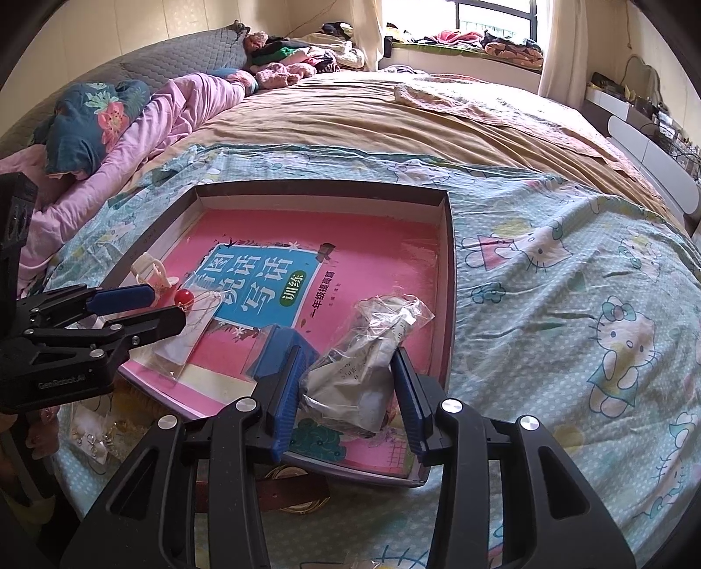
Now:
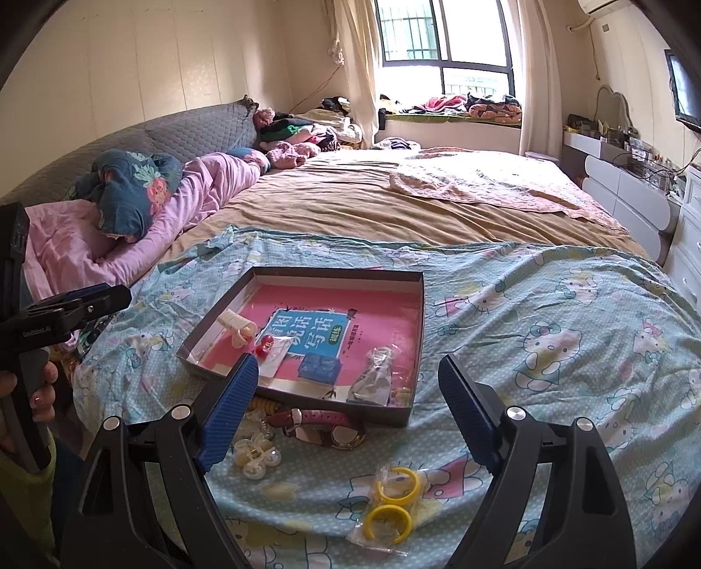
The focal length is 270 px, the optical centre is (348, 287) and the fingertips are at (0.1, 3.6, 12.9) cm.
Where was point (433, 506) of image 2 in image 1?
out of view
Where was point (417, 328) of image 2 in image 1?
[438, 283]
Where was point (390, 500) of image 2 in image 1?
out of view
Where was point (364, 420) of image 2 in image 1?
[328, 478]
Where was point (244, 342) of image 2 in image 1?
[157, 297]
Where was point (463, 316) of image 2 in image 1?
[512, 271]
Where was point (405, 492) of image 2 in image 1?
out of view
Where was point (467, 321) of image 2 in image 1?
[517, 280]
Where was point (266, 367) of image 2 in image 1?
[179, 344]
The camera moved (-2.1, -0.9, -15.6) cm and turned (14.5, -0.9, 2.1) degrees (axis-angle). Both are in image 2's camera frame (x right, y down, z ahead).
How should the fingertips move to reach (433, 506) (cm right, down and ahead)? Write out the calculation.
Same point in image 1: out of view, so can't triangulate
Depth by eye ≈ 15.8 cm
Right of the camera ≈ 7.0 cm
Down from the camera ≈ 18.0 cm
From the fingertips = (right, down, depth) - fingertips = (7.0, 18.0, 15.8) - (0.1, 3.6, 12.9) = (6.9, 14.4, 2.9) cm
If I closed now, would that point be between the fingertips? no
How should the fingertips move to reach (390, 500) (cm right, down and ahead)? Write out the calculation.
Same point in image 1: out of view, so can't triangulate
Depth by eye ≈ 16.3 cm
Right of the camera ≈ 3.4 cm
Down from the camera ≈ 17.0 cm
From the fingertips = (right, down, depth) - fingertips = (3.4, 17.0, 16.3) - (0.1, 3.6, 12.9) = (3.3, 13.4, 3.4) cm
If I closed now, would that point be between the fingertips? no
